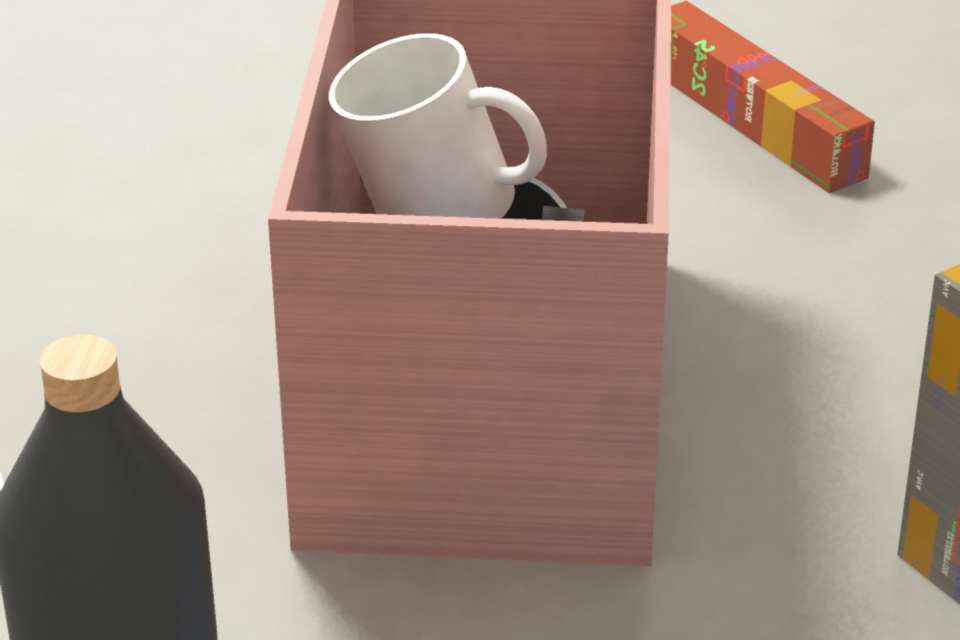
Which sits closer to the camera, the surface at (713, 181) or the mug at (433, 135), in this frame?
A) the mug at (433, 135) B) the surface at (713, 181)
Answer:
A) the mug at (433, 135)
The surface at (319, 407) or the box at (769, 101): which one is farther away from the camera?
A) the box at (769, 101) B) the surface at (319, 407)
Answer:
A) the box at (769, 101)
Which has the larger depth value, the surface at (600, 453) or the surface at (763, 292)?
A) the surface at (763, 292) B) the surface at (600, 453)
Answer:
A) the surface at (763, 292)
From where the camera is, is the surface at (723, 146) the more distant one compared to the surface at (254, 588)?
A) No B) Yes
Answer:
B) Yes
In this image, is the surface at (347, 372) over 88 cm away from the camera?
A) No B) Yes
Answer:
B) Yes
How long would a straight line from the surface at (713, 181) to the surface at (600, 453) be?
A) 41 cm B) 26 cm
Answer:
A) 41 cm
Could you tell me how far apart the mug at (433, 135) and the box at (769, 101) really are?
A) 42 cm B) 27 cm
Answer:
A) 42 cm
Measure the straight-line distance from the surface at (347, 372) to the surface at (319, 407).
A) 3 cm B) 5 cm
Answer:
A) 3 cm
